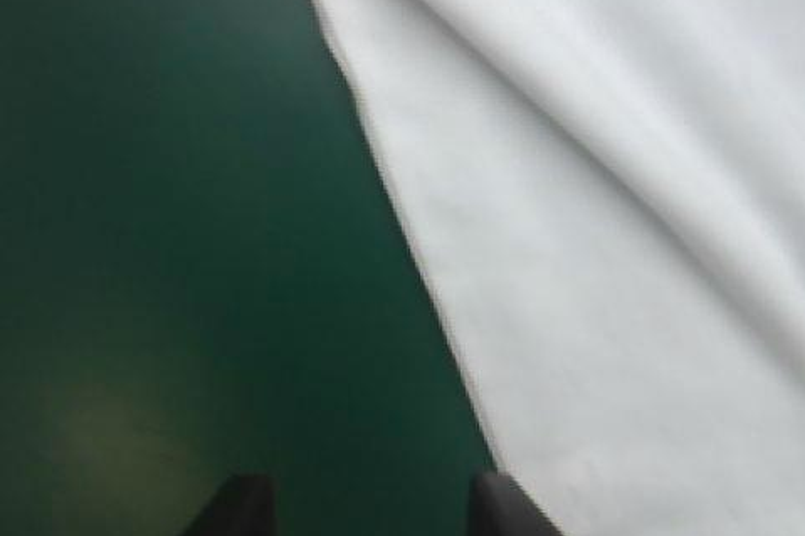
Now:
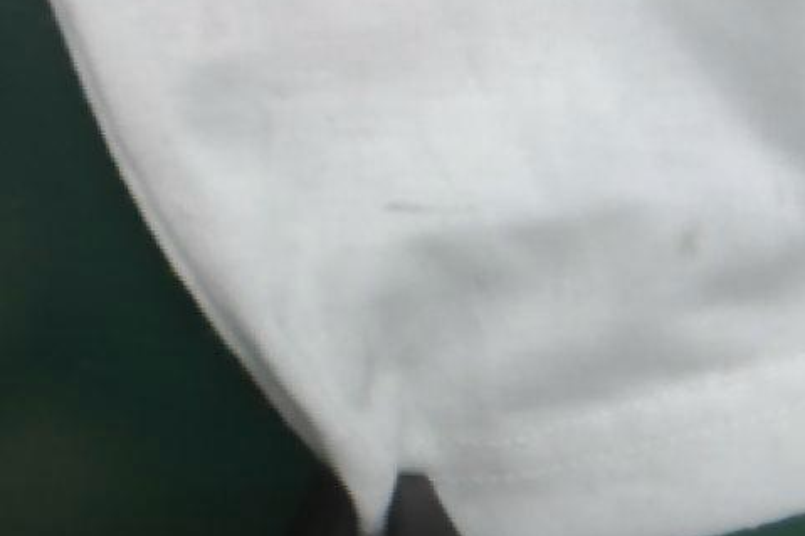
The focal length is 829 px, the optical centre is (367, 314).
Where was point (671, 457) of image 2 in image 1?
out of view
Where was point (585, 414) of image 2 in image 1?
out of view
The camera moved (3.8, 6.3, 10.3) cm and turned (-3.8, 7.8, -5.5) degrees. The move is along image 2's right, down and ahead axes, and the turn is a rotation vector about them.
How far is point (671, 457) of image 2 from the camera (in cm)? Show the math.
Same point in image 1: out of view, so can't triangulate
Depth by eye ≈ 12.4 cm
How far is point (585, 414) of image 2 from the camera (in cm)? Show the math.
Same point in image 1: out of view, so can't triangulate
Depth by eye ≈ 12.2 cm
